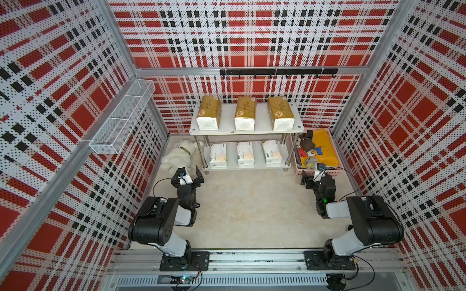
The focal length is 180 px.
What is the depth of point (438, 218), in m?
0.614
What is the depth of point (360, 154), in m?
1.019
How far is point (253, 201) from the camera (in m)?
0.945
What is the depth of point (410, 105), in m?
0.713
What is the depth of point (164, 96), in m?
1.056
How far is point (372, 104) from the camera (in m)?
0.924
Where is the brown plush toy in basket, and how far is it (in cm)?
(307, 144), 104.4 cm
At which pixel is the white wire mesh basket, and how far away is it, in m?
(120, 123), 0.757 m
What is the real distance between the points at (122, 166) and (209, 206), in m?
0.453
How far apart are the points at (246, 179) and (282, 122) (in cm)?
43.1
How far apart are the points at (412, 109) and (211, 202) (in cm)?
96.7
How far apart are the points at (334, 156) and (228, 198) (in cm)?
64.6
